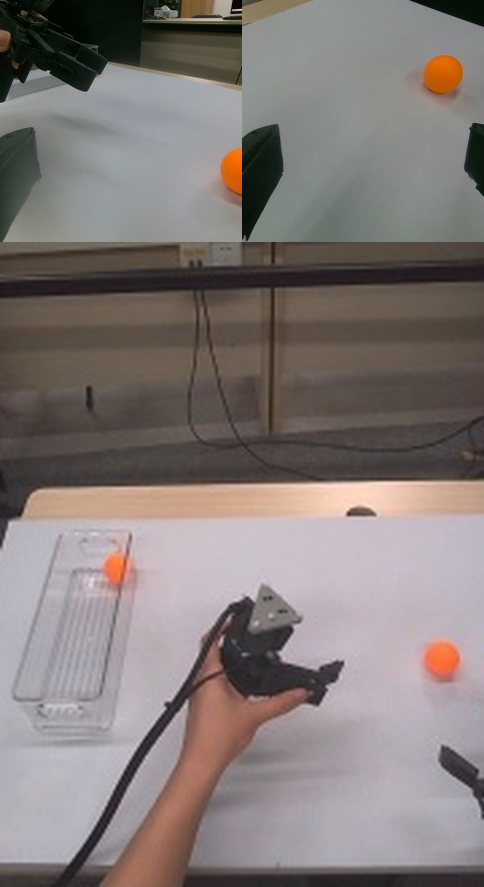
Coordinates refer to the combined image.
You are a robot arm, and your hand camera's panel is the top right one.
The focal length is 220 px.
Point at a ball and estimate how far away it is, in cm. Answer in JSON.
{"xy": [443, 74], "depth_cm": 22.2}
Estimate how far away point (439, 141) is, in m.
0.20
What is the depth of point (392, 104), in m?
0.23
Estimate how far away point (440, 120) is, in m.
0.22
